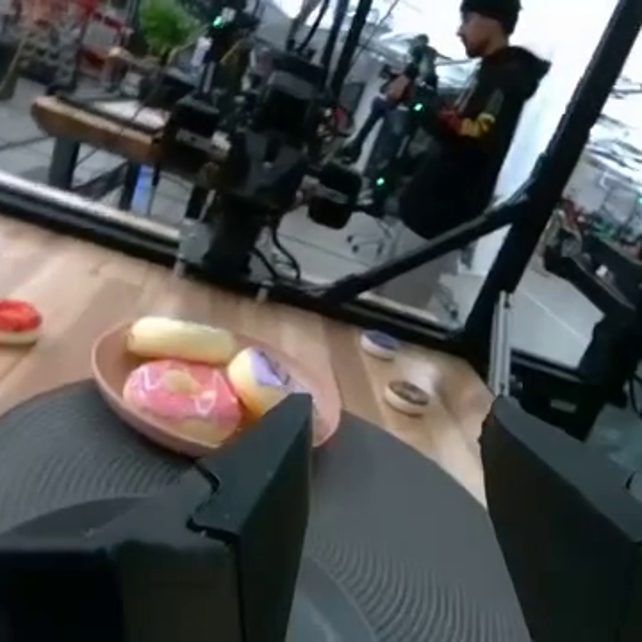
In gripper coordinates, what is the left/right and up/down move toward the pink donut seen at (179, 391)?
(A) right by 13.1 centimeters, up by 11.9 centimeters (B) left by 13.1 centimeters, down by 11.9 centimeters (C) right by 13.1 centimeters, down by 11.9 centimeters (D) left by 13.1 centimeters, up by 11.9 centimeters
B
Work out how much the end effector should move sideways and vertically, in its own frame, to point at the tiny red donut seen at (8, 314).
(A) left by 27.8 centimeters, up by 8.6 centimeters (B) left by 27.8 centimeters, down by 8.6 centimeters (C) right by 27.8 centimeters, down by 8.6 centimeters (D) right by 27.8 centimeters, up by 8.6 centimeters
B
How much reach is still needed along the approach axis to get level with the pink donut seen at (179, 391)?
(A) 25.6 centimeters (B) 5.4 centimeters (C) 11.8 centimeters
A
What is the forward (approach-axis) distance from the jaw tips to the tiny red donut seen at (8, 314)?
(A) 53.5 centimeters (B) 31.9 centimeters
B
